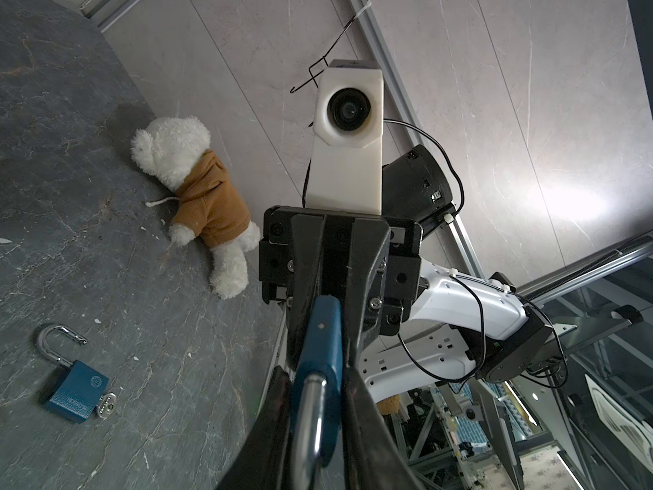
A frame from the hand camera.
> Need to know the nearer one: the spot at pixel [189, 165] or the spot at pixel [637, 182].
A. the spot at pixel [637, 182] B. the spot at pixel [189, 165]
B
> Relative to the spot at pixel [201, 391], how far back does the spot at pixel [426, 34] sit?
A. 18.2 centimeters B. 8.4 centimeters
A
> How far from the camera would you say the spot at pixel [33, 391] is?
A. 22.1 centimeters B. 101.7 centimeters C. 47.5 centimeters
A
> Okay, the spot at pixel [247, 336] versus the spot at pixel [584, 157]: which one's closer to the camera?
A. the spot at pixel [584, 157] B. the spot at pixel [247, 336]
B
